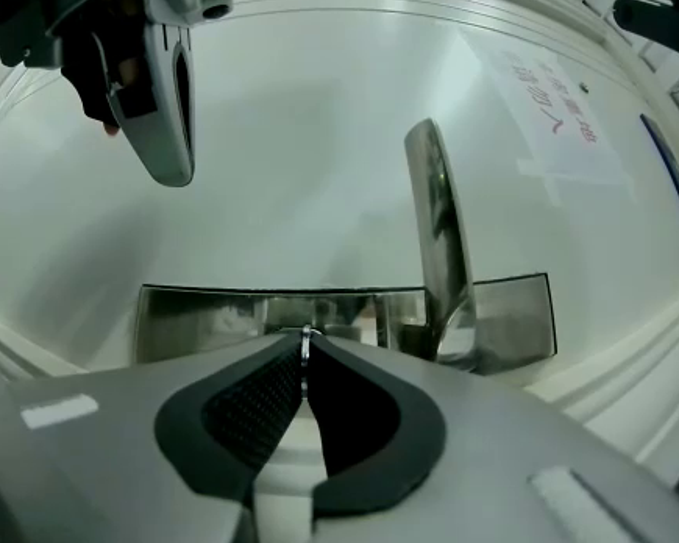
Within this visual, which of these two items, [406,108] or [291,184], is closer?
[291,184]

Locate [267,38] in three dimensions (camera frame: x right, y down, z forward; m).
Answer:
(-0.097, -0.322, 0.218)

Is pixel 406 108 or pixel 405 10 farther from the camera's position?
pixel 405 10

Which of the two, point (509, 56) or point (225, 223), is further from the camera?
point (509, 56)

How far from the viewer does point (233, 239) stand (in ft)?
0.56

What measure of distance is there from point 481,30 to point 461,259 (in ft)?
1.59

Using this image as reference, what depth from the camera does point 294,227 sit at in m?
0.17

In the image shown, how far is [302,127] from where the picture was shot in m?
0.19

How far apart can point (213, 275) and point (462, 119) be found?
0.935ft

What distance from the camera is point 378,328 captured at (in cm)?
16.4

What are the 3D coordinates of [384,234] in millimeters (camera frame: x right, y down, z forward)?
(35, -27, 178)

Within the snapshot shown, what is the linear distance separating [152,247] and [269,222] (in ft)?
0.35

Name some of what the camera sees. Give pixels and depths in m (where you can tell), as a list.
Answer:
- paper notice (554, 113)
- metal lock plate (211, 312): 0.158 m
- small metal key (308, 336)

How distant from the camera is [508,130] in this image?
0.21 metres

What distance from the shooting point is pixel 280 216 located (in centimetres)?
17.6

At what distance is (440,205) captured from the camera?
4.34 inches

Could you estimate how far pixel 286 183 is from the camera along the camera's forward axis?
18.1 cm

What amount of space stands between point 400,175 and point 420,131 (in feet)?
0.24
